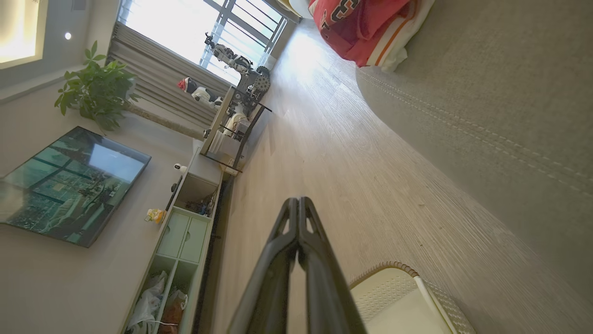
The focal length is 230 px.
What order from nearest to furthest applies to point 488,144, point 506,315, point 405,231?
1. point 488,144
2. point 506,315
3. point 405,231

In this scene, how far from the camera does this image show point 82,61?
3289 millimetres

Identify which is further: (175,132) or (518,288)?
(175,132)

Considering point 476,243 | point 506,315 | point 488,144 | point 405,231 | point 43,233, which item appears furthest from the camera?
point 43,233

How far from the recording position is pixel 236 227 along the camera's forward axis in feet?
6.147

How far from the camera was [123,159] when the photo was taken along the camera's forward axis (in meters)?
2.593

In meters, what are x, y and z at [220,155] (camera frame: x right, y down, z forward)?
(-0.811, -0.114, 2.484)

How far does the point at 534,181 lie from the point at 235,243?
176.5 cm

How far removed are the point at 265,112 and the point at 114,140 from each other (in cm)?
187.8

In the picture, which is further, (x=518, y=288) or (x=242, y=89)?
(x=242, y=89)

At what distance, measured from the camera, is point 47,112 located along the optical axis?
8.517 ft

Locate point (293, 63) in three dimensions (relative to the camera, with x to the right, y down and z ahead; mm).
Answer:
(-19, -1109, 2494)

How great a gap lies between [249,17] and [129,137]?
8.169 feet

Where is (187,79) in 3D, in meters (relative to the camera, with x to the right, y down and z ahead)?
(-1.468, -1.173, 3.110)

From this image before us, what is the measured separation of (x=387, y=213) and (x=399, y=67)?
420 mm

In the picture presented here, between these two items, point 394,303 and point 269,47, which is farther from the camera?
point 269,47

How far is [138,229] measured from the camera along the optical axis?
2085 mm

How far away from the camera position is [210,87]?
3.566 meters

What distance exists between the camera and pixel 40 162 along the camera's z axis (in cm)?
207.6

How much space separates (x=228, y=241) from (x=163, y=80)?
9.498ft

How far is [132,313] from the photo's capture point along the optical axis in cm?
139.4

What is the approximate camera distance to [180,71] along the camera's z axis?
3479 mm

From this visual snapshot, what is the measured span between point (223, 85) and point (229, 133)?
1.188m
